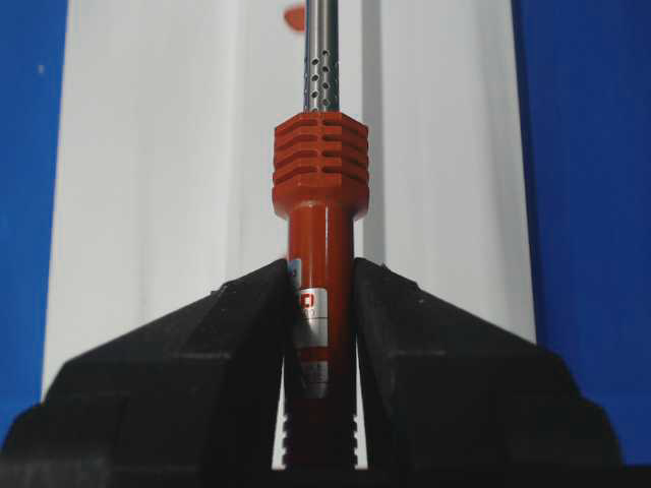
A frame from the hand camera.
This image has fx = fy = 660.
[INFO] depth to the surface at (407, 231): 32.4 cm
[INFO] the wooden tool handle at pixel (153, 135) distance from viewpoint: not in this picture
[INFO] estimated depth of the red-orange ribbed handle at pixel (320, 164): 15.6 cm
